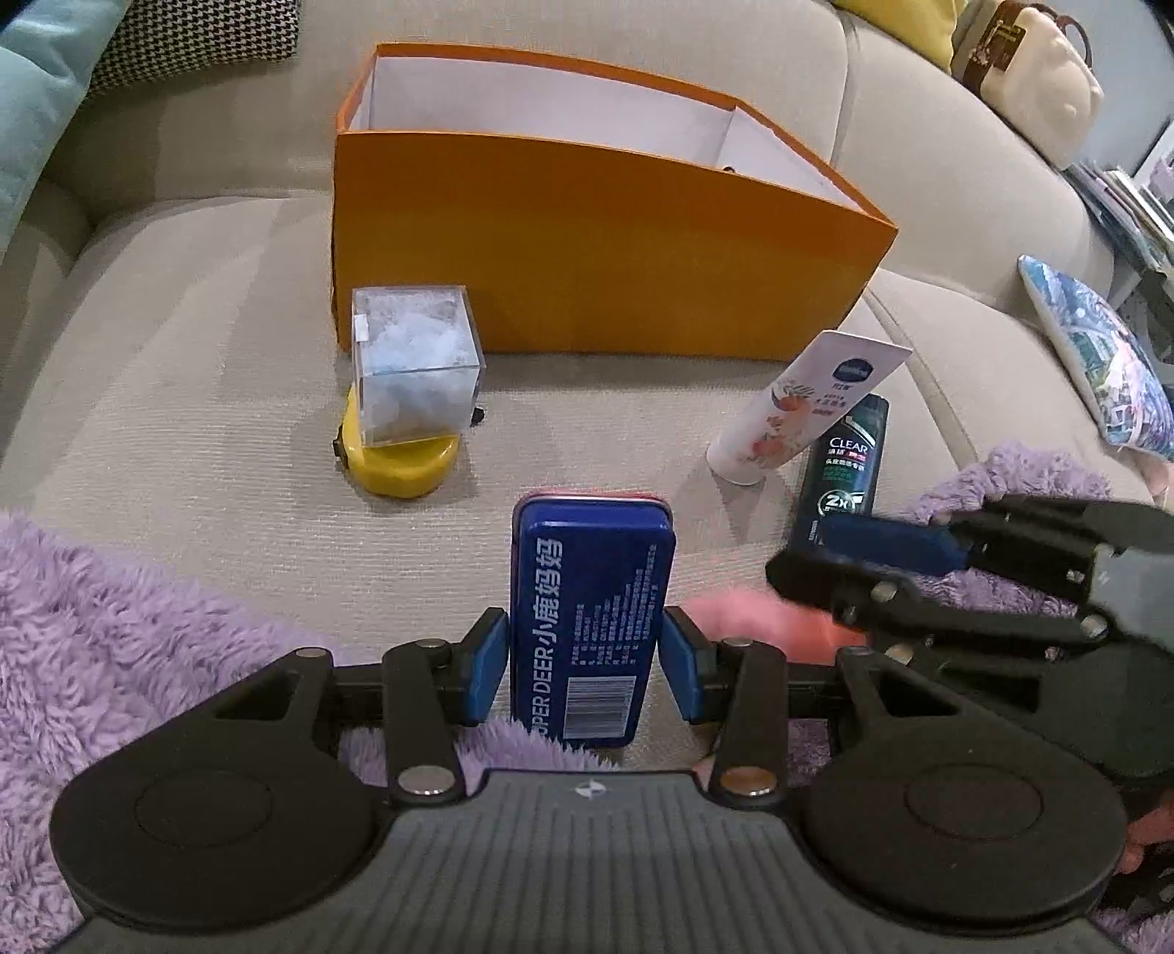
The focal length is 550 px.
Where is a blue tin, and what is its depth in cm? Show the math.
Location: (591, 617)
Opposite edges: (509, 617), (662, 621)
Size in pixels = √((662 - 509)² + (621 - 617)²) = 153 px
Actual size ≈ 3.7 cm
Depth = focal length × actual size / size in pixels = 550 × 3.7 / 153 = 13.3 cm
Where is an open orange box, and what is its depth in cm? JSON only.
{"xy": [588, 272], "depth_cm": 24.2}
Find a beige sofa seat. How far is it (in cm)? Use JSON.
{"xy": [184, 412], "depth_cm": 21.0}
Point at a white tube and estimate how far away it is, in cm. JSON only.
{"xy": [800, 408], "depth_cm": 22.5}
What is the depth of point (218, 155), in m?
0.293
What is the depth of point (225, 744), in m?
0.057
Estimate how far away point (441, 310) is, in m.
0.187
